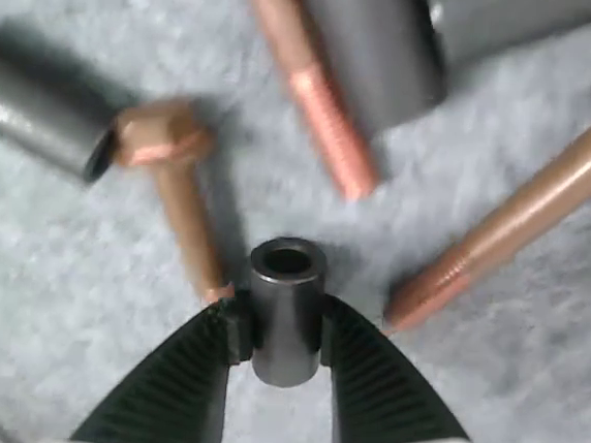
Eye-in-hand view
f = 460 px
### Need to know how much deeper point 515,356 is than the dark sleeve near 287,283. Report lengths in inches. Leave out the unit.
0.9

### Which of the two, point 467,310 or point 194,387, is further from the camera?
point 467,310

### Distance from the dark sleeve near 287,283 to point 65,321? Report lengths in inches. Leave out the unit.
3.4

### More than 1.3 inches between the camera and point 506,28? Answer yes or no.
yes

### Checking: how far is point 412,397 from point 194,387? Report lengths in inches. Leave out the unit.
1.7

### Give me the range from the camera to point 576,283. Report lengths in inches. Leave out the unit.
4.3

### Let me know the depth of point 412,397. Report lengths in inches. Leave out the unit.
3.5

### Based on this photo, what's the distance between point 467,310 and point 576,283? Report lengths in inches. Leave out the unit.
1.0

